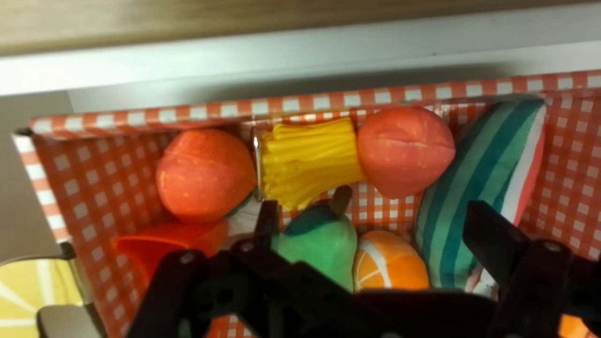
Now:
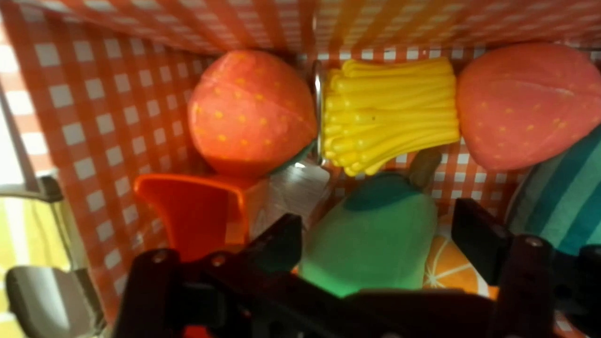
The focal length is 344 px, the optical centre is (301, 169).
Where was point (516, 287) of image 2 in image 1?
on the gripper
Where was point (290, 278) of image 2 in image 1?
on the gripper
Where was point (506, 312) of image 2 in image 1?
on the gripper
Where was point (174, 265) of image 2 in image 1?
on the gripper
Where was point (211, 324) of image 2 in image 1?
on the gripper
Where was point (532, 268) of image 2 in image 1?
on the gripper
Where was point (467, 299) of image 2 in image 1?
on the gripper
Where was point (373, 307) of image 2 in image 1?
on the gripper
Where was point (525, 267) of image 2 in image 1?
on the gripper
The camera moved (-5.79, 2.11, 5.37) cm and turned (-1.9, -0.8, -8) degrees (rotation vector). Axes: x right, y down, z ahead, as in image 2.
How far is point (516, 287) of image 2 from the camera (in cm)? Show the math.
Match in image 1: it moves with the camera, so can't triangulate
Estimated depth ≈ 8.8 cm
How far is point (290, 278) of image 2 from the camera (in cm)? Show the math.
Match in image 1: it moves with the camera, so can't triangulate
Estimated depth ≈ 9.4 cm
